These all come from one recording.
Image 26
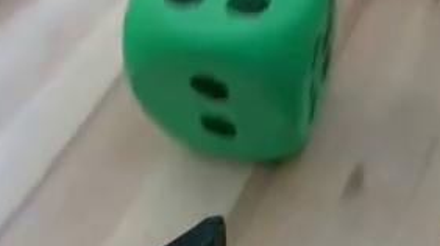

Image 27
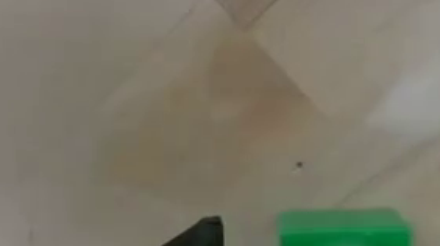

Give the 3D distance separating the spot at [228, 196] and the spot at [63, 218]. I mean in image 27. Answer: Somewhere around 0.04 meters.
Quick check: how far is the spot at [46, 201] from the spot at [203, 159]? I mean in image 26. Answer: 0.08 meters
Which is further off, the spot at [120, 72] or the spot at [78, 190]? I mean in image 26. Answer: It would be the spot at [120, 72].
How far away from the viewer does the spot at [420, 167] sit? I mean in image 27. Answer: Around 0.13 meters.
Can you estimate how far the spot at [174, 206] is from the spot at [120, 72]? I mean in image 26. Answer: Approximately 0.09 meters.
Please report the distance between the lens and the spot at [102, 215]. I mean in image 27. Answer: Approximately 0.14 meters.
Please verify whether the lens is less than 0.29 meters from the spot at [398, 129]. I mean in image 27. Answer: yep
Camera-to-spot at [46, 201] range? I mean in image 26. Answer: Its depth is about 0.25 meters.
